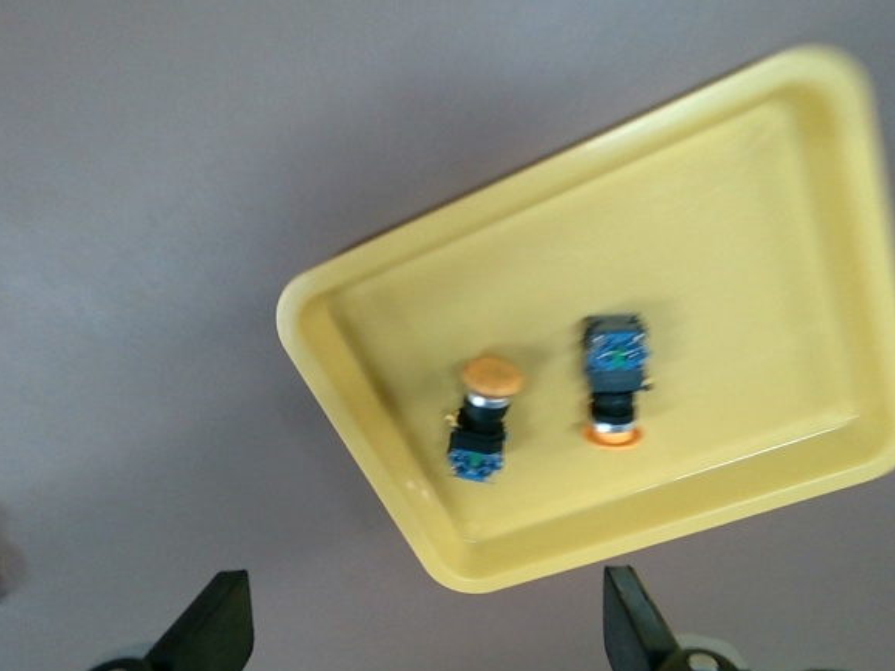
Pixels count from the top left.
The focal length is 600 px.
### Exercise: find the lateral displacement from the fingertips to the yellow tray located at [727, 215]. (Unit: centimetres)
16.0 centimetres right

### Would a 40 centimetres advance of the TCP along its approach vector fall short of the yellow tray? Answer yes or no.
No

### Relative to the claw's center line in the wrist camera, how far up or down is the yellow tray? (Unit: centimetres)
12.1 centimetres up

